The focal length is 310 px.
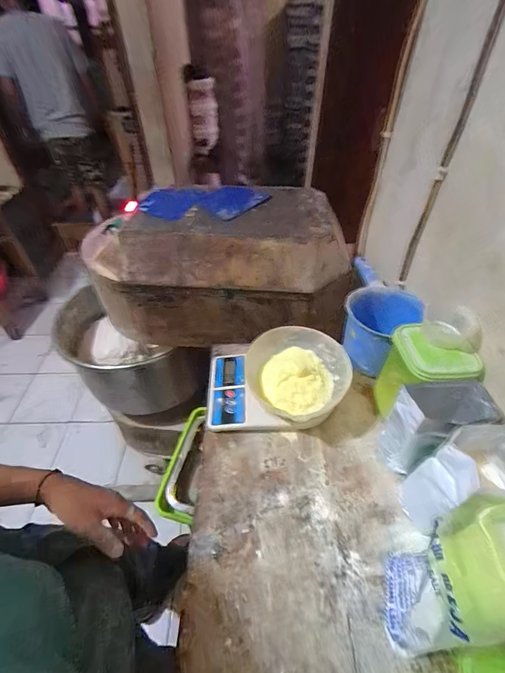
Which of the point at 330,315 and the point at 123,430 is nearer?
the point at 330,315

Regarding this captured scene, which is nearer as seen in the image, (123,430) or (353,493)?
(353,493)

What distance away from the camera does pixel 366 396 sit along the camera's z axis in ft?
1.885

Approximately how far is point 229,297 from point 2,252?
1677 millimetres

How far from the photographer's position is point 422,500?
1.339 ft

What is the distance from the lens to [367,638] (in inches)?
13.84

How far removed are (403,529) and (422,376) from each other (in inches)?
8.19

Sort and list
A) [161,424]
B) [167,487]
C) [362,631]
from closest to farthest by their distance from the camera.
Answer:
[362,631] → [167,487] → [161,424]

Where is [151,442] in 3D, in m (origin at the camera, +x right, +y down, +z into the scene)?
(-0.406, 0.425, 1.259)

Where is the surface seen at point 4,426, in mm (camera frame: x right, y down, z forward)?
(-1125, 410, 1428)

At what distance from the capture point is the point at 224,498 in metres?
0.449

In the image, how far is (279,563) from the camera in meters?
0.398

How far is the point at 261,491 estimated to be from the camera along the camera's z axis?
457 mm

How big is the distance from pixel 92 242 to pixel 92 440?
1088mm

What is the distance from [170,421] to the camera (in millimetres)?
1123

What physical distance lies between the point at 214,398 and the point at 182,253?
0.323 meters

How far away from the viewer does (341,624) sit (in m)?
0.361

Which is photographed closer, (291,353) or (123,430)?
(291,353)

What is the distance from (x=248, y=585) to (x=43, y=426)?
144.0 centimetres

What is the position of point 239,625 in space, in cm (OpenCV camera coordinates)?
(-1.5, 33.0, 35.8)

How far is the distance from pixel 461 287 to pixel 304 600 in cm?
46.9

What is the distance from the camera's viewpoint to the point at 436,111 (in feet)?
1.737

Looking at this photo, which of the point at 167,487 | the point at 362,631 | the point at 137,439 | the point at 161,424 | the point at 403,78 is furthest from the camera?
the point at 137,439
